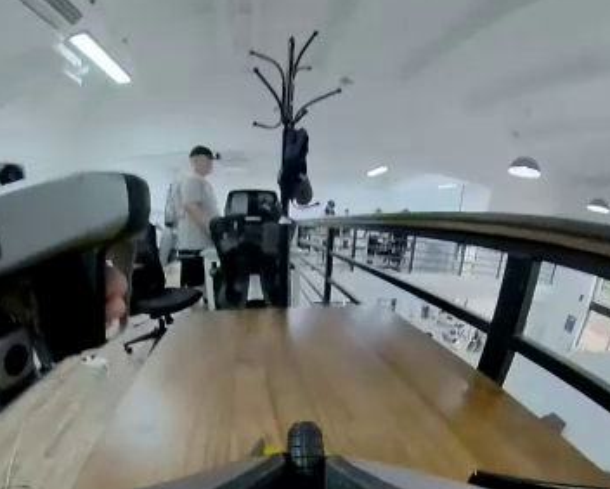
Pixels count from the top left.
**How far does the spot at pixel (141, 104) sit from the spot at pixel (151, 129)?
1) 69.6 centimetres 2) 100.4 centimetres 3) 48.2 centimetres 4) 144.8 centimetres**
3)

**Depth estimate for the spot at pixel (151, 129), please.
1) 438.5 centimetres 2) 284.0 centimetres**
1)

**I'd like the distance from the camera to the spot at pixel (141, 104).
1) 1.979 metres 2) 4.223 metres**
2)

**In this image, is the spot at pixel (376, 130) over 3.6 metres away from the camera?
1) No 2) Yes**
2)

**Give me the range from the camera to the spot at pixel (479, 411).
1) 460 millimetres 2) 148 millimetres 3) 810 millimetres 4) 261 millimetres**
4)

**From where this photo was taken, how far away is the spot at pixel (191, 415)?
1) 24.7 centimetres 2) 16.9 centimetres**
1)

